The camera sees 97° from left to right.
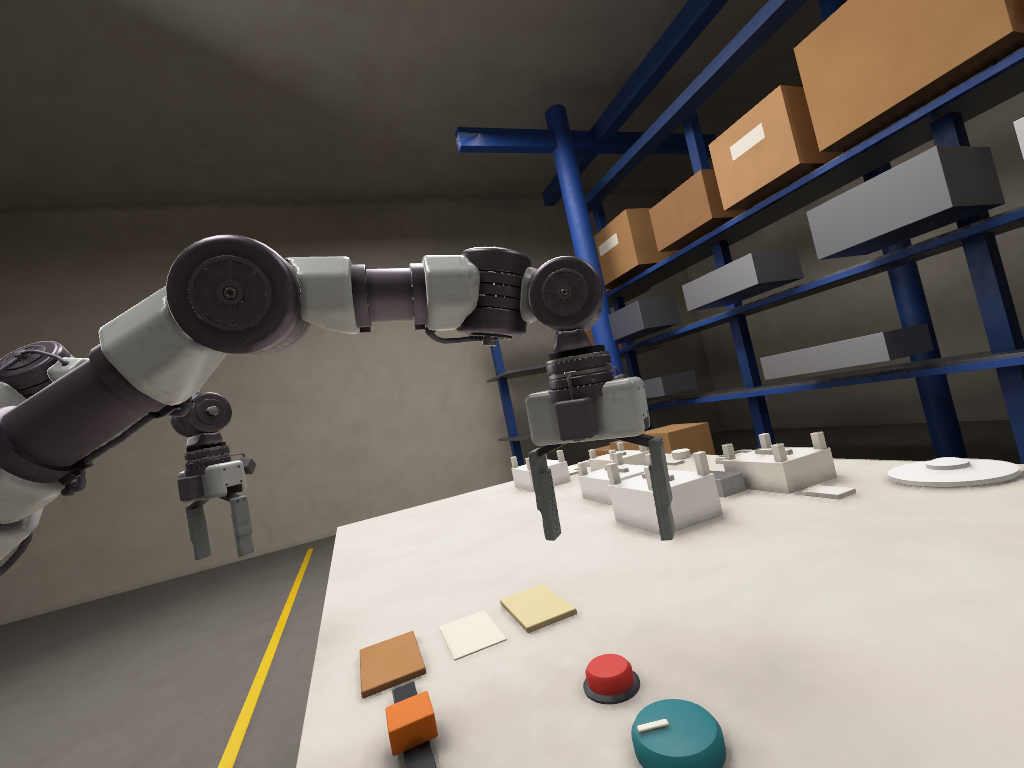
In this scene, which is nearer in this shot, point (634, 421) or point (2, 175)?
point (634, 421)

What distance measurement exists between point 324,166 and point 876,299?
23.258ft

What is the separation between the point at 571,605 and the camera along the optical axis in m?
0.756

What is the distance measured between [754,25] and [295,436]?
6231 millimetres

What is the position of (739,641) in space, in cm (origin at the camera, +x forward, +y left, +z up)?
(58.0, -29.1, -32.9)

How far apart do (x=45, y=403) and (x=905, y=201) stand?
10.340 feet

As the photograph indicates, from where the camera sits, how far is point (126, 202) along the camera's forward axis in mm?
5597

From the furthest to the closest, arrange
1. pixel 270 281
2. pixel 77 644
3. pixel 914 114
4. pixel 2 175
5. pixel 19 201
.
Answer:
pixel 19 201 → pixel 2 175 → pixel 77 644 → pixel 914 114 → pixel 270 281

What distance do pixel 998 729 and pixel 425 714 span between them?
525 mm

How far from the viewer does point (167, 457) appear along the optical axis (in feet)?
17.990

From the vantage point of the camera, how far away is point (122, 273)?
5.565 m

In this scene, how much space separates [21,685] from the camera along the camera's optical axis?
3020 millimetres

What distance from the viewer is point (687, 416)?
8100mm

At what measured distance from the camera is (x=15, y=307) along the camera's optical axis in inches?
204.11

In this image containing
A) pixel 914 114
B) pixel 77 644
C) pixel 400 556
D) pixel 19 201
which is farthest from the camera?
pixel 19 201

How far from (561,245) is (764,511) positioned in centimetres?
713.3

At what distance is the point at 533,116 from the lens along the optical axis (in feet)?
18.232

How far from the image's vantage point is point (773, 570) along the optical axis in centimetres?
75.4

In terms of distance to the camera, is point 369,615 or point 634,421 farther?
point 369,615

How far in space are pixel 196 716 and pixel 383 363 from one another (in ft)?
15.400

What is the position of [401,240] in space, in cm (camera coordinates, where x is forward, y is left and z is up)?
(677.3, 164.8, 214.1)

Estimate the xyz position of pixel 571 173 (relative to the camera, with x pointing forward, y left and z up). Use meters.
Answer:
(4.914, -0.644, 2.279)

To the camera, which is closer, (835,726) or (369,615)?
(835,726)
